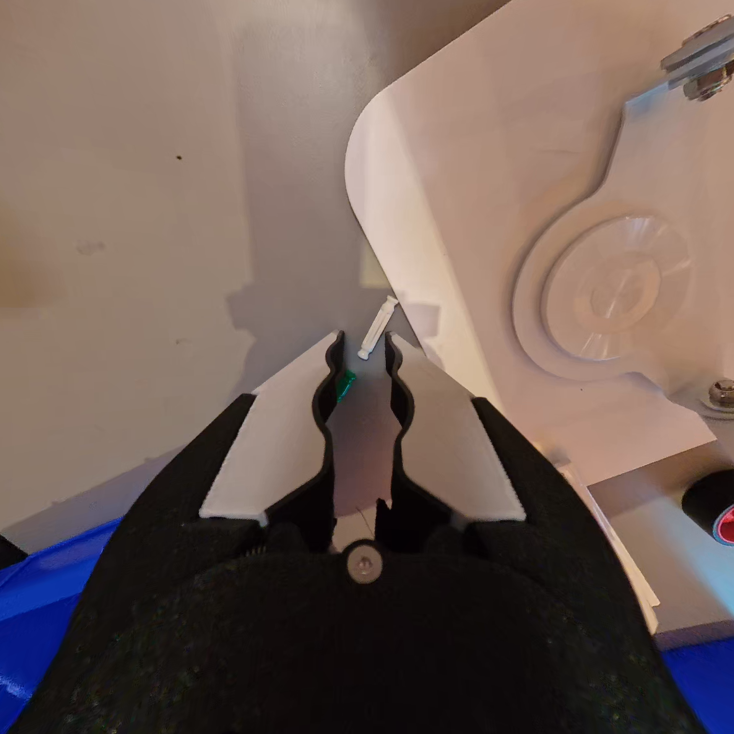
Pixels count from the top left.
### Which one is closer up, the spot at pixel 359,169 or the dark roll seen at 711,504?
spot at pixel 359,169

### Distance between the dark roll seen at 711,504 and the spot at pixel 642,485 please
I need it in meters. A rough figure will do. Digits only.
0.03

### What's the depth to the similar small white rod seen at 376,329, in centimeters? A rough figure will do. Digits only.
15

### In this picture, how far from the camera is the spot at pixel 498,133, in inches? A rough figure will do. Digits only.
5

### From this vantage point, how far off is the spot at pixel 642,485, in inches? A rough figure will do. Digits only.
8

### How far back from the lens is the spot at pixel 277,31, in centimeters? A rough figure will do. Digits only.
11

